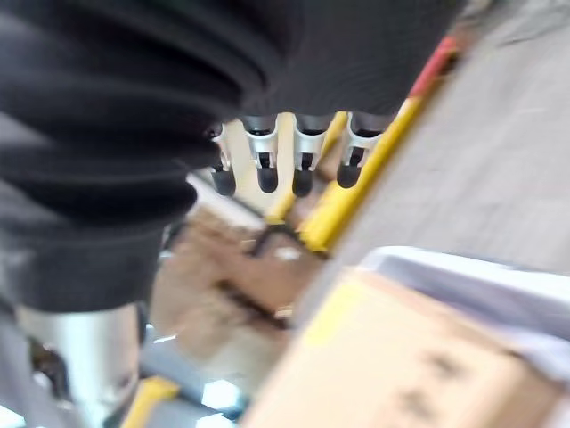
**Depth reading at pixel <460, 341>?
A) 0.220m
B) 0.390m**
A

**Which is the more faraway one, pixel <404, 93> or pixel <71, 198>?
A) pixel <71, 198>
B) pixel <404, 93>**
B

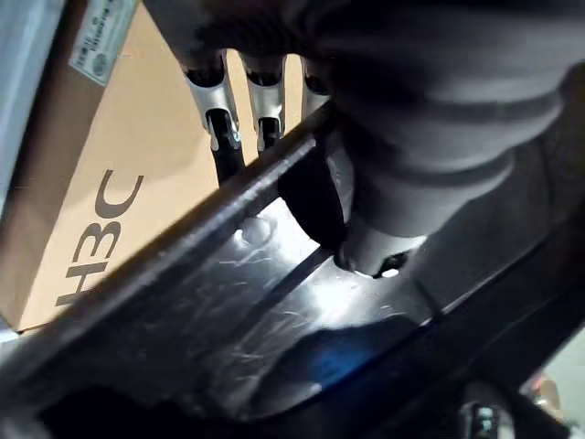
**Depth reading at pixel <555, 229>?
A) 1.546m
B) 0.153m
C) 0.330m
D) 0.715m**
B

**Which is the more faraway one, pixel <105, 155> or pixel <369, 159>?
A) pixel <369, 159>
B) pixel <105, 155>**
B

